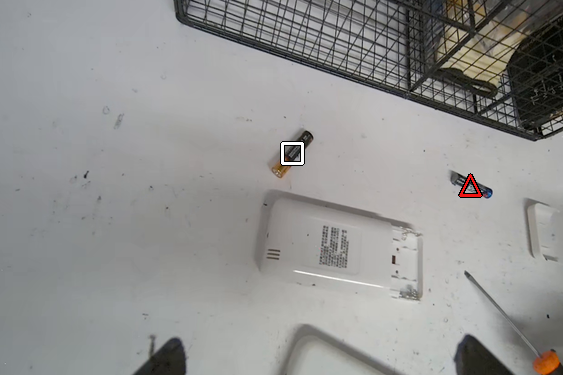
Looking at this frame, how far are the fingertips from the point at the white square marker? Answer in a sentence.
The distance from the fingertips to the point at the white square marker is 0.161 m.
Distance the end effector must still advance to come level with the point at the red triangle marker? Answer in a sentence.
Only counting the approach direction, the point at the red triangle marker is forward of the fingertip plane by 0.197 m.
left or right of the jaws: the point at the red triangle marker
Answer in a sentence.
In the photo, the point at the red triangle marker is found to the right of the gripper.
